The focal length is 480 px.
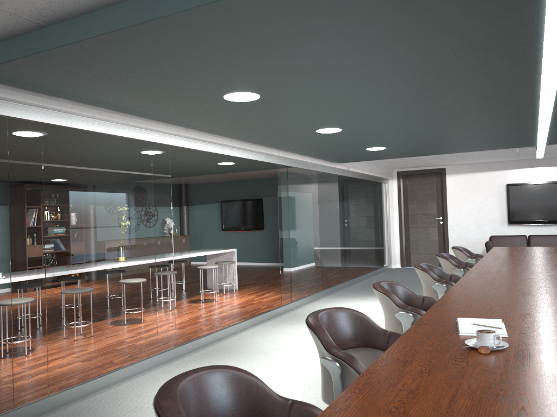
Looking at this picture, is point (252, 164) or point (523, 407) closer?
point (523, 407)

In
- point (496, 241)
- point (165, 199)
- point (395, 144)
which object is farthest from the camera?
point (496, 241)

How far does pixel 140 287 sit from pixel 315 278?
11.5 ft

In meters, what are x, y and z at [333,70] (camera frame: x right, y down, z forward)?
(0.32, -0.79, 2.75)

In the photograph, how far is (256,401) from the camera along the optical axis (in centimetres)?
144

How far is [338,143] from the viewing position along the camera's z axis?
5.51 meters

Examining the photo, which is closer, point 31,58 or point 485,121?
point 31,58

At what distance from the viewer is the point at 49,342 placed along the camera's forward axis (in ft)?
10.3

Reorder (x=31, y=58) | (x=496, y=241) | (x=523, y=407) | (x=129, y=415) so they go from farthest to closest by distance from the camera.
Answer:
(x=496, y=241), (x=129, y=415), (x=31, y=58), (x=523, y=407)

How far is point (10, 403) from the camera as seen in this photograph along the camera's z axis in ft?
9.51

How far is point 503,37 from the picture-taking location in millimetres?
2319

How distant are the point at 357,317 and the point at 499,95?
7.17ft

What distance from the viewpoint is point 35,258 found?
308 centimetres

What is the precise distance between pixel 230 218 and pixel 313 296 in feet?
20.3

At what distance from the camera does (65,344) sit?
3.25 metres

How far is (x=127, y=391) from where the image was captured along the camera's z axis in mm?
3439

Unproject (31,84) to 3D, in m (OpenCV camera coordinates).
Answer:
(-1.45, -0.73, 2.83)

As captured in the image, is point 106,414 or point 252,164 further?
point 252,164

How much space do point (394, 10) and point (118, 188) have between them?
2.53m

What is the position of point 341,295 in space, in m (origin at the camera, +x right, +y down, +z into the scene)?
(0.96, 1.31, 7.29)

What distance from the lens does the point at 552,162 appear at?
30.6ft

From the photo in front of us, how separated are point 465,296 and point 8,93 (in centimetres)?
294

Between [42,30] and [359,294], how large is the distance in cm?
595
